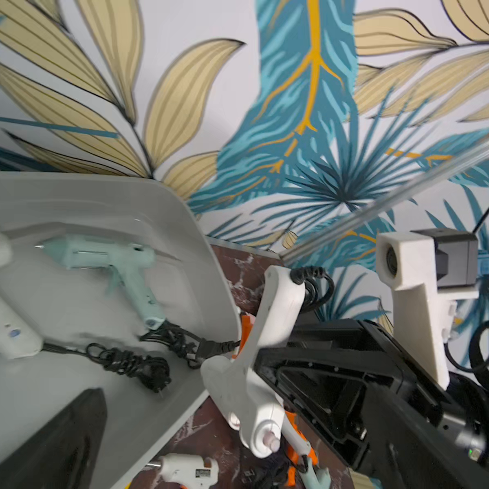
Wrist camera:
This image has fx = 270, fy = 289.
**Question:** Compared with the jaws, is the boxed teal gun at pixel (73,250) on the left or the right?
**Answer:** Left!

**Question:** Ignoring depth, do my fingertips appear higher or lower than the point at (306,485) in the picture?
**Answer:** Higher.

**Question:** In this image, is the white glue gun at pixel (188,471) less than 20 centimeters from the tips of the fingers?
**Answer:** No.

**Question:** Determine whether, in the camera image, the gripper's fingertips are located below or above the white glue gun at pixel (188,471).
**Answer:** Above.

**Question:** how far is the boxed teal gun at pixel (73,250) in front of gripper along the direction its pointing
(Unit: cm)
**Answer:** Approximately 26.6 centimeters.

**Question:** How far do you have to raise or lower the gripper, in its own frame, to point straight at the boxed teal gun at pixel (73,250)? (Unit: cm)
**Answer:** Down by 8.9 centimeters.

